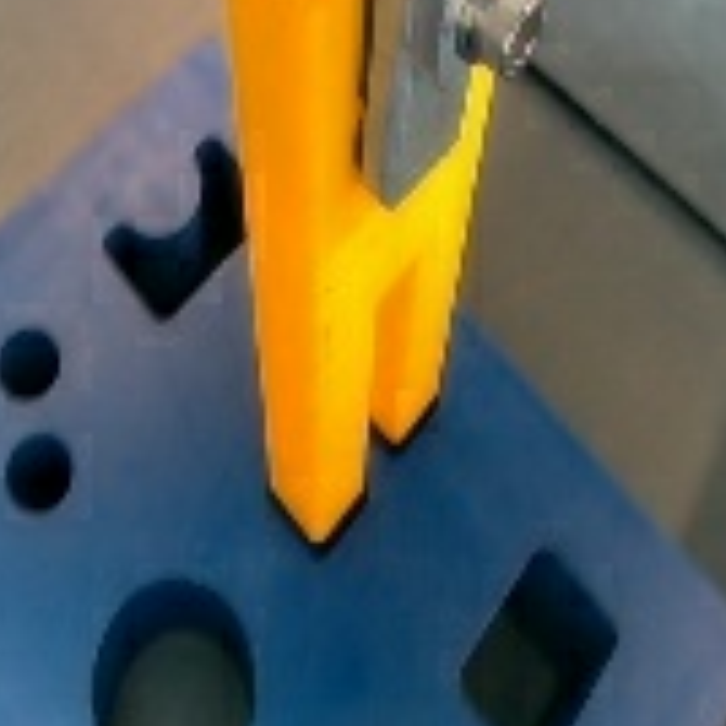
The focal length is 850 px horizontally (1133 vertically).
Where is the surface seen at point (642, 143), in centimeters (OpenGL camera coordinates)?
(11.7, 7.0, -36.3)

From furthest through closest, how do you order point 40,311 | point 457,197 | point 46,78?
point 46,78 → point 40,311 → point 457,197

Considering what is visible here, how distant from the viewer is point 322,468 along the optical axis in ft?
0.666

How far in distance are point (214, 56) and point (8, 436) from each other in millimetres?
123

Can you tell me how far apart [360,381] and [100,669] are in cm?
10.1

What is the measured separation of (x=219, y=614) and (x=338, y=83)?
6.09 inches

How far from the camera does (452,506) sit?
0.829ft

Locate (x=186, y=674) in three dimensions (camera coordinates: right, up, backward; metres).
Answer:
(-0.056, -0.073, -0.270)

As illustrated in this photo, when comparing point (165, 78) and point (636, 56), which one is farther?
point (636, 56)

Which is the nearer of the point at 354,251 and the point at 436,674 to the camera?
the point at 354,251

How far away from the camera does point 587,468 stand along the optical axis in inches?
10.36

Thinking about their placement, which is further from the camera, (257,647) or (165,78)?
(165,78)

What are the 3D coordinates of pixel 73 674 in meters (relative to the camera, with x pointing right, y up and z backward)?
(-0.076, -0.061, -0.221)

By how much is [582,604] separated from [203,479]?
0.370 ft

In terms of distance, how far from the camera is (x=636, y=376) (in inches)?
13.21

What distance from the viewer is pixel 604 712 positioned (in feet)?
0.788

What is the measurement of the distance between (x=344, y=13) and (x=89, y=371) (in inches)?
6.27

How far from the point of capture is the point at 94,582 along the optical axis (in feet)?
0.752

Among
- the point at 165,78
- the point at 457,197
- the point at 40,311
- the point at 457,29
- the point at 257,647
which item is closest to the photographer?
the point at 457,29

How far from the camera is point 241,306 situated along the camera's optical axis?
264 millimetres

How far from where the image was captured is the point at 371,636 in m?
0.237

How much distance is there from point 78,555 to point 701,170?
0.885 ft

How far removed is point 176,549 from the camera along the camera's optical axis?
23.6cm
